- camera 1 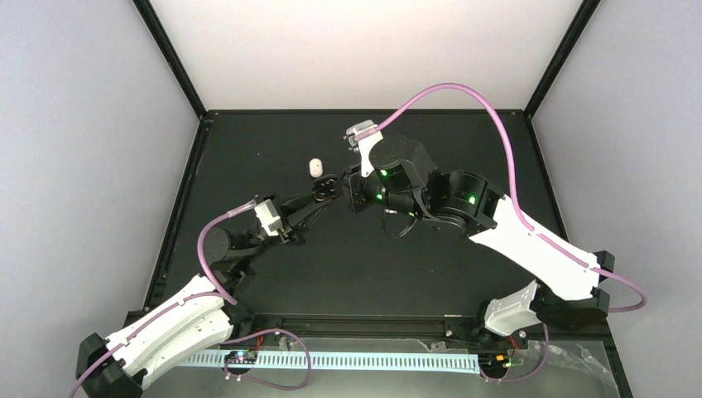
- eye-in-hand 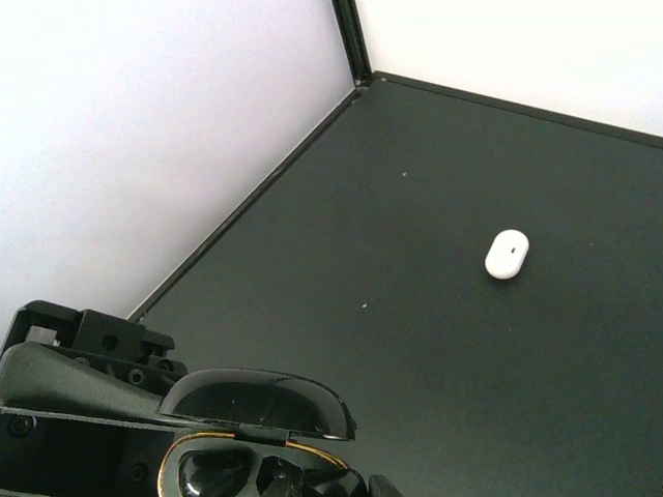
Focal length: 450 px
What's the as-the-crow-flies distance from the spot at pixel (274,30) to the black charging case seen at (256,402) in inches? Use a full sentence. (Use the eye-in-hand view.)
The vector from the spot at pixel (274,30) to the black charging case seen at (256,402) has a length of 28.7 inches.
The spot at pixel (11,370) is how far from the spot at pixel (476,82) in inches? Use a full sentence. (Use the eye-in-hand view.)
Taking depth into account, the spot at pixel (476,82) and the spot at pixel (11,370) are 30.1 inches apart.
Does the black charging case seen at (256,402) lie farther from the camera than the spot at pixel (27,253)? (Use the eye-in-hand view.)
No.
